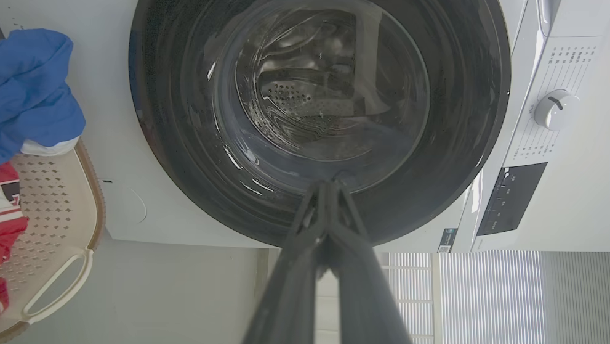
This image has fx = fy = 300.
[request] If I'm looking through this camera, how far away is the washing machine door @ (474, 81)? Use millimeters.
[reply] That's 364 millimeters.
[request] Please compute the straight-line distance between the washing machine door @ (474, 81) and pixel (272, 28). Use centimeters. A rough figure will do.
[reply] 28 centimeters
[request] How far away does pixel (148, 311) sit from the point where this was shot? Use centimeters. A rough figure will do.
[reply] Close to 84 centimeters.
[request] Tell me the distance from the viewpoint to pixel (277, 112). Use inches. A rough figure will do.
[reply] 20 inches.
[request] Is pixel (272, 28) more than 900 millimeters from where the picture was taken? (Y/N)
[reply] N
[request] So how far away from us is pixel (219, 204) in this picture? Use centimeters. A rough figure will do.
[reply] Approximately 50 centimeters.
